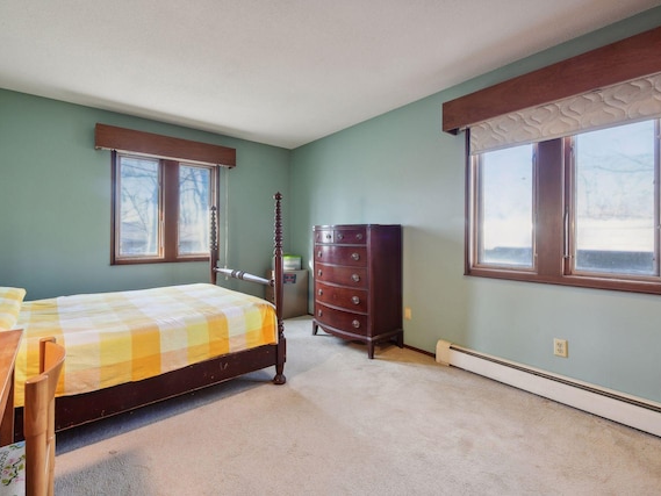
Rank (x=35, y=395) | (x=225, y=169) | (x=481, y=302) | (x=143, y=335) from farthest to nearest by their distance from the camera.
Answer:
1. (x=225, y=169)
2. (x=481, y=302)
3. (x=143, y=335)
4. (x=35, y=395)

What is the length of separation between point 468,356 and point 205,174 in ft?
11.5

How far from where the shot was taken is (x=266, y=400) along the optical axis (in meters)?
2.23

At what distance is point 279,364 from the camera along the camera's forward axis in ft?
8.16

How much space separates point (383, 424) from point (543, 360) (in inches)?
51.3

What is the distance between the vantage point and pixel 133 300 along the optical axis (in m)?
2.63

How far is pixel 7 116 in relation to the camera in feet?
9.04

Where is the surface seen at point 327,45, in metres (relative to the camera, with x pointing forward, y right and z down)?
(2.23, -0.03, -1.37)

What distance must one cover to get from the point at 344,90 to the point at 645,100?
2.00 m

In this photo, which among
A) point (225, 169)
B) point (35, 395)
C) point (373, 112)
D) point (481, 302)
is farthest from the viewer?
point (225, 169)

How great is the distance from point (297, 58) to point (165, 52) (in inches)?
36.6

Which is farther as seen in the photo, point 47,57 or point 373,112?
point 373,112

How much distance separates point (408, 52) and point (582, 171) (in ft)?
4.73

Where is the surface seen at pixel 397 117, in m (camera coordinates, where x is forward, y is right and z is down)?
(3.37, 0.67, -1.32)

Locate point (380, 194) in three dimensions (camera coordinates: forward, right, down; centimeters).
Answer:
(357, 53, -58)

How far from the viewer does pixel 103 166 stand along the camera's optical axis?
10.7ft

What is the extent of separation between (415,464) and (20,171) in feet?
12.7

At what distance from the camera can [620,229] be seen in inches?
85.8

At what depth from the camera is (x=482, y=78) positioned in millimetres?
2710

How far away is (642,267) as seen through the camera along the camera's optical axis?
2.10 meters

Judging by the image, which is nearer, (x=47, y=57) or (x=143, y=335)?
(x=143, y=335)

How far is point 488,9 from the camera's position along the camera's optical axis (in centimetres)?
193

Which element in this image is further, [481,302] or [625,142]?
[481,302]
